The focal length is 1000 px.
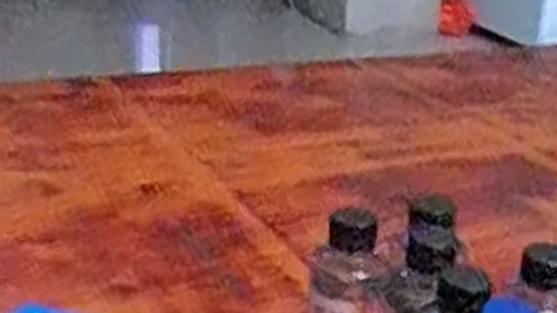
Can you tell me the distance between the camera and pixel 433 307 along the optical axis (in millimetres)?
626

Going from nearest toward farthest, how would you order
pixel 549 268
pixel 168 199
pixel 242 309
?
1. pixel 549 268
2. pixel 242 309
3. pixel 168 199

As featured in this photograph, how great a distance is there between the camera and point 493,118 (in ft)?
4.916

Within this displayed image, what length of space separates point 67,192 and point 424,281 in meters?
0.638

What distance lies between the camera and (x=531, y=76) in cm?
162.7

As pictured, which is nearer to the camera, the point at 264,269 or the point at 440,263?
the point at 440,263

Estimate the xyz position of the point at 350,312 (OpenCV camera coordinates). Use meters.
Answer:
(0.047, 0.102, 0.646)

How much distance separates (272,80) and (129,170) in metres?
0.469

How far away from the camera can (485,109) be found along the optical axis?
150.8cm

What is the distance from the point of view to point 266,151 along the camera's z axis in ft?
4.379

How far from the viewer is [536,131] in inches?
59.33

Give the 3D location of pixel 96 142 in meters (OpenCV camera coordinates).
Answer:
(-0.233, -0.017, 1.305)

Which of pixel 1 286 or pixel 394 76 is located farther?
pixel 394 76

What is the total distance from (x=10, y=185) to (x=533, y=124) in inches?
30.53

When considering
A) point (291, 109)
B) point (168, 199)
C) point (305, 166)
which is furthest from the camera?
point (291, 109)

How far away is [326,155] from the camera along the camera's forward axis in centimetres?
134.7

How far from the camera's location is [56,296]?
92.0 cm

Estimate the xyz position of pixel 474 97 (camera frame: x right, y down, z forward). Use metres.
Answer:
(0.303, -0.091, 1.531)

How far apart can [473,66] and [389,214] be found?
1035 mm

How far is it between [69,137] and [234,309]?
0.468 metres

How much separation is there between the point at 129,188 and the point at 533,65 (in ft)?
2.678

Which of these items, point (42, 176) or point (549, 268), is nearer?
point (549, 268)

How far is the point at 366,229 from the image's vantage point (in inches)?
25.34
